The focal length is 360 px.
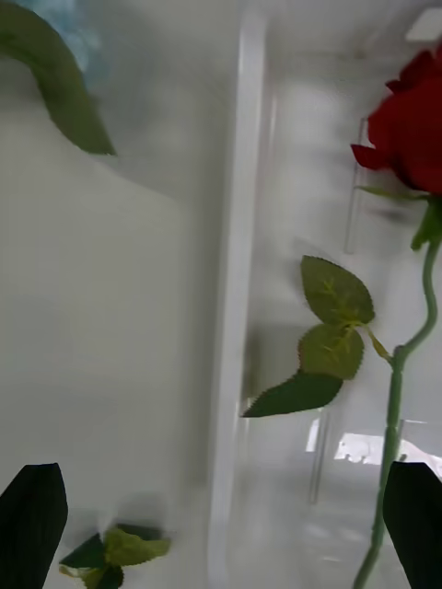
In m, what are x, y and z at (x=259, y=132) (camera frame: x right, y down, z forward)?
(0.021, -0.079, 0.175)

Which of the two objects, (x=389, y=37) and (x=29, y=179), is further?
(x=29, y=179)

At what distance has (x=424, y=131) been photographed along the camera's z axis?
151 mm

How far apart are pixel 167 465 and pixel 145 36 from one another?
28.3cm

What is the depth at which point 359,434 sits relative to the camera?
0.239m

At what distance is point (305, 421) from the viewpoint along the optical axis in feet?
0.792

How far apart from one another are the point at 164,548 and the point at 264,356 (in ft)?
0.572

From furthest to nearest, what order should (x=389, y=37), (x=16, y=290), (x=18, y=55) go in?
(x=16, y=290), (x=18, y=55), (x=389, y=37)

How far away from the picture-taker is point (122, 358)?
9.93 inches

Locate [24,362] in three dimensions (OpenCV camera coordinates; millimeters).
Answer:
(-139, 48, 260)

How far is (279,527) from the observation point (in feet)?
0.861

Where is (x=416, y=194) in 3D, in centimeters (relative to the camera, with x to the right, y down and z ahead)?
(11.0, -5.6, 19.8)

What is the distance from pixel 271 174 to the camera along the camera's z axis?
208 mm

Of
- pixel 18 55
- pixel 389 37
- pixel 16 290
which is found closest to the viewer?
pixel 389 37

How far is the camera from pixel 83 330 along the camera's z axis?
0.250 meters

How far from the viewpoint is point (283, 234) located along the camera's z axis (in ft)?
0.707

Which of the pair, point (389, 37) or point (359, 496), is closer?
point (389, 37)

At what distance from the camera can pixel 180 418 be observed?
25.8cm

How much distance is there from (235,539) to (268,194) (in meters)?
0.244

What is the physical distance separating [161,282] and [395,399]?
16.8 cm

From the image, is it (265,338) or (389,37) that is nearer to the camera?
(389,37)

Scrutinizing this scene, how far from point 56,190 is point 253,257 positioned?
0.133m

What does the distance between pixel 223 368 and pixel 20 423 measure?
17.8cm
